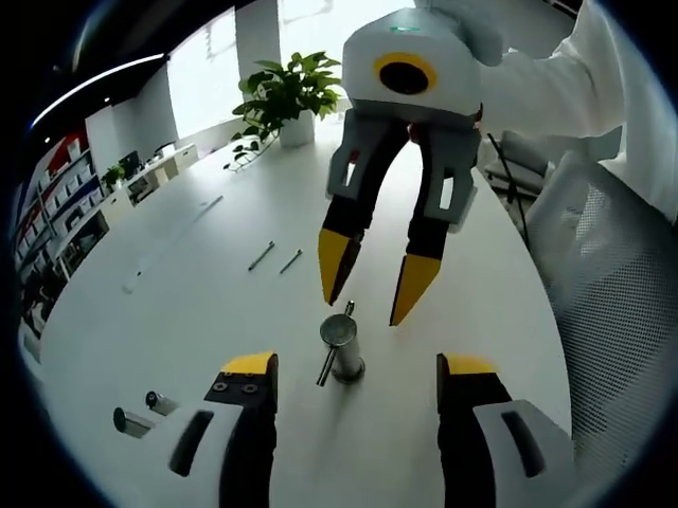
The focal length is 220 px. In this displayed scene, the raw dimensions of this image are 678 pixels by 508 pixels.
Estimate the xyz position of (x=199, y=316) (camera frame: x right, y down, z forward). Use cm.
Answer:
(-16.5, 6.4, 19.4)

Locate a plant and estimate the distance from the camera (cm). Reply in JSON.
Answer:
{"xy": [281, 95], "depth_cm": 55.2}

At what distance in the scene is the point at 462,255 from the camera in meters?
0.242

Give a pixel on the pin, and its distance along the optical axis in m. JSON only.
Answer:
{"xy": [341, 343], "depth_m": 0.107}

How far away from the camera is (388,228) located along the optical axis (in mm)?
291

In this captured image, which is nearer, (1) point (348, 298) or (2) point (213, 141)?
(1) point (348, 298)

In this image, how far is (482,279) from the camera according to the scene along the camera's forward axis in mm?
212

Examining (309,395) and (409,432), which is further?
(309,395)

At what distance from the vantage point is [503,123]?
1664 mm

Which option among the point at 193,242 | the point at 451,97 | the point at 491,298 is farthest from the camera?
the point at 193,242

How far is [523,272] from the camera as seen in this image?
213mm

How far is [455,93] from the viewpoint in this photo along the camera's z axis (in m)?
0.078

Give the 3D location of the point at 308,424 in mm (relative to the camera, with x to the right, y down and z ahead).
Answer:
(-31, 117, 123)

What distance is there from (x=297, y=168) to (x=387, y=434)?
53.6cm

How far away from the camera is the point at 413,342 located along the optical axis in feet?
0.557

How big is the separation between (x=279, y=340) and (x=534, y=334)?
0.240m

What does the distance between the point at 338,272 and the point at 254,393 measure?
90 millimetres

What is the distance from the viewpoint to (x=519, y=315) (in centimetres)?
17.3

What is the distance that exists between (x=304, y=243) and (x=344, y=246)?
151 mm
